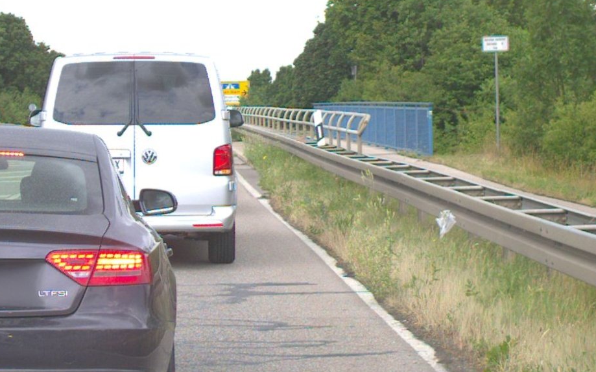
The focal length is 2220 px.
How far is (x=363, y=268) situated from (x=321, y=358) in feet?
21.8

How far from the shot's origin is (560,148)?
146ft

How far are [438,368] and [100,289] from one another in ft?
14.5

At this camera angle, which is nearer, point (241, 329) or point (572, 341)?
point (572, 341)

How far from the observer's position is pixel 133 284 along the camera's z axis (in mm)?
8922

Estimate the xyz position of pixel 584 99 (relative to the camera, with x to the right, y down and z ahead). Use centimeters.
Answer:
(568, -172, 4447)

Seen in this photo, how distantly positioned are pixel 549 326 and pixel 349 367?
4.00 ft

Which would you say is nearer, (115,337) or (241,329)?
(115,337)

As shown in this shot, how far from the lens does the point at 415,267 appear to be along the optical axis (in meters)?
17.6

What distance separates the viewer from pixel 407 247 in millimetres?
19684

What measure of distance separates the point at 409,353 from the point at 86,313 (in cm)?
513

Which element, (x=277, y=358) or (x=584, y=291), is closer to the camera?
(x=277, y=358)

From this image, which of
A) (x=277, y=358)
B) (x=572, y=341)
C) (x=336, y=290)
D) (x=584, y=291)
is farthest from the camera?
(x=336, y=290)

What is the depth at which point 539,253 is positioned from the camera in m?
15.0

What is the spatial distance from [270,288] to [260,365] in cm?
522

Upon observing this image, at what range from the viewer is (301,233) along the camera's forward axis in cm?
2532

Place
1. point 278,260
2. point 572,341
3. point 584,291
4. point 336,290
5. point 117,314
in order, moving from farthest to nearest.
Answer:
point 278,260, point 336,290, point 584,291, point 572,341, point 117,314

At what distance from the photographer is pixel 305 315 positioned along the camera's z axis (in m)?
16.0

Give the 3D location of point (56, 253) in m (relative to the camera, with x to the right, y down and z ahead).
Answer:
(-0.96, 0.27, 8.87)

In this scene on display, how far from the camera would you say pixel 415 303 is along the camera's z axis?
16.5 m

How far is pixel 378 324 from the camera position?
50.7ft

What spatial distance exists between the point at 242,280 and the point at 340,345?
5.19m

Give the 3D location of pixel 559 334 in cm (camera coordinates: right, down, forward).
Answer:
(149, 84, 1281)
